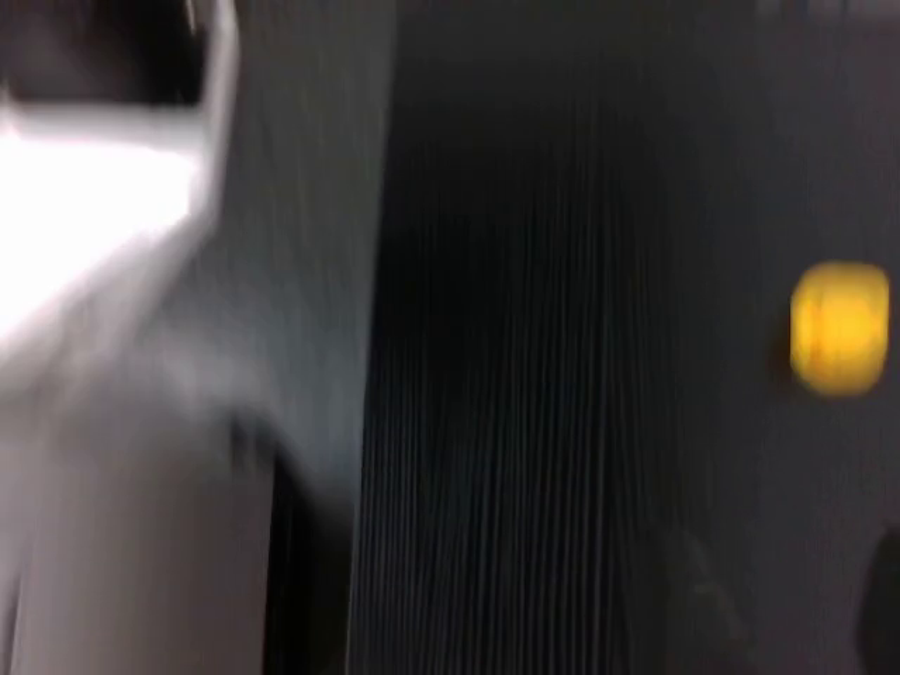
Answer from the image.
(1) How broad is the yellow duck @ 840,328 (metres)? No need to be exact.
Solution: 0.05
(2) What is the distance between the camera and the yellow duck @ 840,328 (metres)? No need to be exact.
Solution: 0.47
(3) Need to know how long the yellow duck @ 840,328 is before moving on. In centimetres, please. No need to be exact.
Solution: 8
